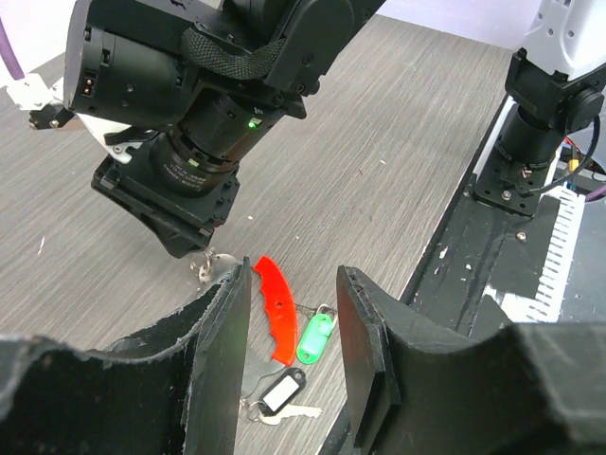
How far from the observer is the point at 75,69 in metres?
0.171

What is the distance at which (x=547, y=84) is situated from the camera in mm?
355

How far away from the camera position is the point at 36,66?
0.627m

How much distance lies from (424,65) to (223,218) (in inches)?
18.54

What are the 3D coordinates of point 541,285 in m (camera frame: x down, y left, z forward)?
(0.057, -0.240, 0.372)

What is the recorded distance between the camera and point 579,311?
0.355 m

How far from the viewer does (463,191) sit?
44.6 cm

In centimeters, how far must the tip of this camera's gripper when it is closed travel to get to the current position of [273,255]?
25.6

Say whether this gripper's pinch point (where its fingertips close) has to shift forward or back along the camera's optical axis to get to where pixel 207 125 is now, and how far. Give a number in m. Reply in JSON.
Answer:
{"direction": "forward", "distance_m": 0.077}

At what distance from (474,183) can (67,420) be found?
19.02 inches

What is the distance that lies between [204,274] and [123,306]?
0.086m

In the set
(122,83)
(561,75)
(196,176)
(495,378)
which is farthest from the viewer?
(561,75)

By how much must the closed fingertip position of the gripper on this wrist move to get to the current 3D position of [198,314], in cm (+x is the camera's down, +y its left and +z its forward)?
(0.3, 2.3, -5.6)

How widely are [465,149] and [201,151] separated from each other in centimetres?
37.6

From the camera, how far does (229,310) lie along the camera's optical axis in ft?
0.329

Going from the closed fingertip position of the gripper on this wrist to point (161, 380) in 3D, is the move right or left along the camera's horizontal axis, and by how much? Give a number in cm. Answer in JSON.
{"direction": "left", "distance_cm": 1.6}

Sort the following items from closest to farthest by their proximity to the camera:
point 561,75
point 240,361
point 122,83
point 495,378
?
point 495,378 → point 240,361 → point 122,83 → point 561,75

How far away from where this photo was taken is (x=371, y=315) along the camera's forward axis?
94mm

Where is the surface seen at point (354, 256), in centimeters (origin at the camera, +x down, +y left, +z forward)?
(2.9, -5.4, 40.0)

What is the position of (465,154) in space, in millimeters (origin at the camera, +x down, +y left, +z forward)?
(-99, -211, 483)

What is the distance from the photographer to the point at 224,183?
1.039 feet

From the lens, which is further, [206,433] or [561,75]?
[561,75]

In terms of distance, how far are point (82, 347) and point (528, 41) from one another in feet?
1.696

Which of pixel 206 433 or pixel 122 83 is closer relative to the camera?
pixel 206 433

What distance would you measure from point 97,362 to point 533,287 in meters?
0.419

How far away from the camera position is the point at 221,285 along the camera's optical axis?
117 millimetres

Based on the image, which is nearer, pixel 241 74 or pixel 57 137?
pixel 241 74
